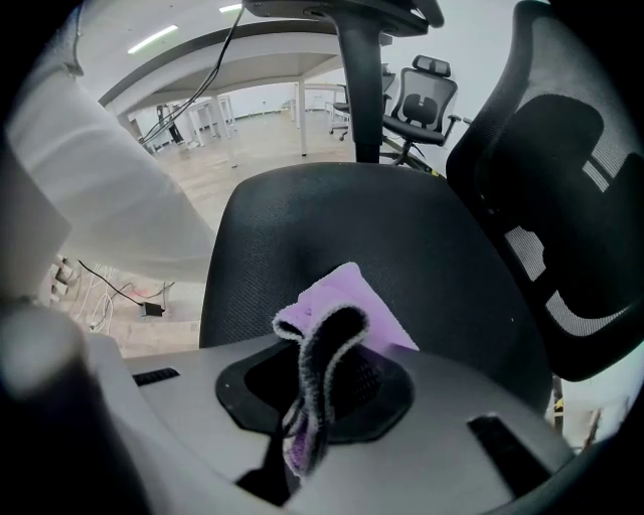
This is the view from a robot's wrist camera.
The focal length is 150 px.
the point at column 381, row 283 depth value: 13.7 cm
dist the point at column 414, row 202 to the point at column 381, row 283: 14.7 cm
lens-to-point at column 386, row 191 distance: 20.4 cm
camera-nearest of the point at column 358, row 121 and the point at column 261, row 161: the point at column 358, row 121
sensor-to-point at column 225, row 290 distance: 13.0 cm
